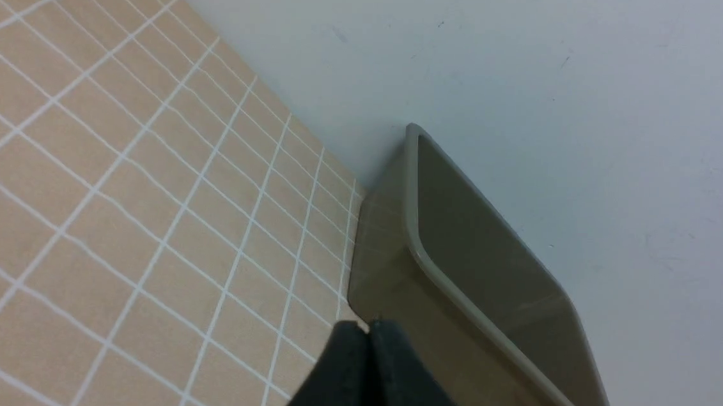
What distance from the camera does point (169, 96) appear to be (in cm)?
42.5

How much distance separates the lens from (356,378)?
0.090 m

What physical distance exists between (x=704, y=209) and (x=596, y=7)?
0.828 ft

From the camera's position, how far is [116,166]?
0.341 m

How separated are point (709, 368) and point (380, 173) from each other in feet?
1.601

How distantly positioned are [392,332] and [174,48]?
0.421 m

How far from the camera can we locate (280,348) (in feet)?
1.203

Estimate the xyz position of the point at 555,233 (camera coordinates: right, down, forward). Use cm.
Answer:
(21.3, 3.4, 63.9)

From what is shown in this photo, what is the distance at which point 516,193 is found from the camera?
24.31 inches

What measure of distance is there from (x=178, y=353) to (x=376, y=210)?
25.1 cm

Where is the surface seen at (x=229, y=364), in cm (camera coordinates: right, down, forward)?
(-7.5, 9.2, 32.4)

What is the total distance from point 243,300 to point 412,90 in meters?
0.295

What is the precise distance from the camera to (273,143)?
51.3 cm

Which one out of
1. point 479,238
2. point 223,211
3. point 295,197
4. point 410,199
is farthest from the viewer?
point 479,238

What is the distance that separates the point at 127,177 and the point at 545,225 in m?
0.450

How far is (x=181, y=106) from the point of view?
1.413 ft

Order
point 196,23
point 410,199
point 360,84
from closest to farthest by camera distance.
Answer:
point 410,199, point 196,23, point 360,84

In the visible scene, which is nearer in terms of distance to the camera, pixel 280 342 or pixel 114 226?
pixel 114 226

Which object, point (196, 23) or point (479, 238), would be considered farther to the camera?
point (479, 238)

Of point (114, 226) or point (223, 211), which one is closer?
point (114, 226)

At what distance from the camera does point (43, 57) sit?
0.346 meters

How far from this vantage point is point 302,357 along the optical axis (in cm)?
37.7

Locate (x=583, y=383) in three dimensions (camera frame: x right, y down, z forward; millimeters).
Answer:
(218, 177, 566)
